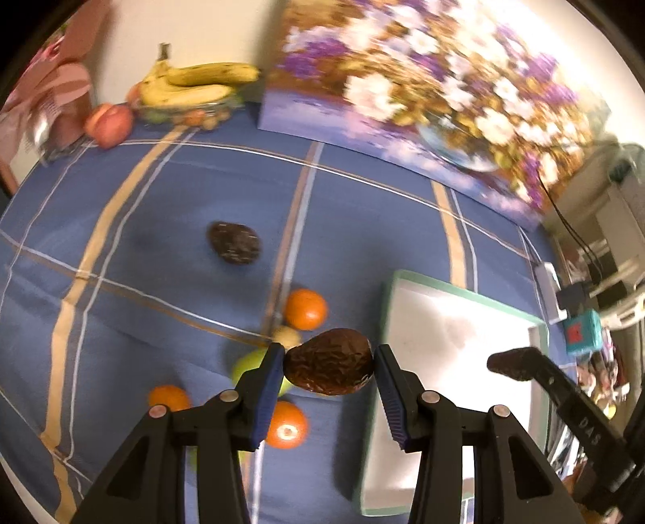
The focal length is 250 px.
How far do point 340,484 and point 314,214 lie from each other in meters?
0.27

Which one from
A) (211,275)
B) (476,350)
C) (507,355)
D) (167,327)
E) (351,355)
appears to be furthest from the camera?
(476,350)

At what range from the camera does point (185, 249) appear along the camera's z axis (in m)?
0.21

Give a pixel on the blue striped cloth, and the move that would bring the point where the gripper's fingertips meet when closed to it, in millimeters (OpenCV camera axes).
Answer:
(161, 202), offset (-187, -127, 95)

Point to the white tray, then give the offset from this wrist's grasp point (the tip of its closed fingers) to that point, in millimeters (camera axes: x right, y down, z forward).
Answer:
[455, 335], offset (147, 24, 118)

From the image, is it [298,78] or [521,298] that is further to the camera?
[521,298]

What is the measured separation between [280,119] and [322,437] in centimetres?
39.8

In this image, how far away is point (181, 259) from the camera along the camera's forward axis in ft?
0.69

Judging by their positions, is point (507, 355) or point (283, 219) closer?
point (507, 355)

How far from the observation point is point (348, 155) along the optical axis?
1.084 ft

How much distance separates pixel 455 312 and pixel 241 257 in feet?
0.78

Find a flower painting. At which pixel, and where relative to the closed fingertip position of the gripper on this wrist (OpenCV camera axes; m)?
(423, 101), offset (0.137, -0.292, 0.129)

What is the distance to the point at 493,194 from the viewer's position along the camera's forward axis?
14.14 inches

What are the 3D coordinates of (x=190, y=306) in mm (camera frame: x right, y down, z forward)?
(-120, 20, 195)

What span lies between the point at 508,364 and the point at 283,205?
267 millimetres

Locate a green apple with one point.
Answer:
(252, 365)

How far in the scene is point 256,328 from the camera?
0.670 ft

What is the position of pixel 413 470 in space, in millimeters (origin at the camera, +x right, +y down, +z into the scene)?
(85, 181, 178)

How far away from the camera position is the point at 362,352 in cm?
11.0

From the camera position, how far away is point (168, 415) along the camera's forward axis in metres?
0.06

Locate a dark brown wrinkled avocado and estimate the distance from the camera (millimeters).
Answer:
(328, 366), 106 millimeters

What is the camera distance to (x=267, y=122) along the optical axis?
1.003 ft
